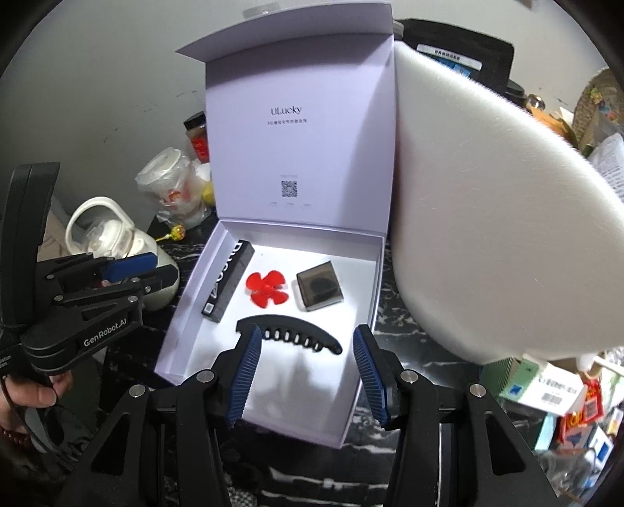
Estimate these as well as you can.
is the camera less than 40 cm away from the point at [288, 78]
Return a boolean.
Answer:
true
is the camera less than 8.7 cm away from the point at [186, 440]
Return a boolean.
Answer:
true
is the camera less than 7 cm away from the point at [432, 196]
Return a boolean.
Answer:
false
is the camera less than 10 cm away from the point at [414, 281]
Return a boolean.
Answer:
false
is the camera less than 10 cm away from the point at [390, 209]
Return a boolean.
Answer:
false
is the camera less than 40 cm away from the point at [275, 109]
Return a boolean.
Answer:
true
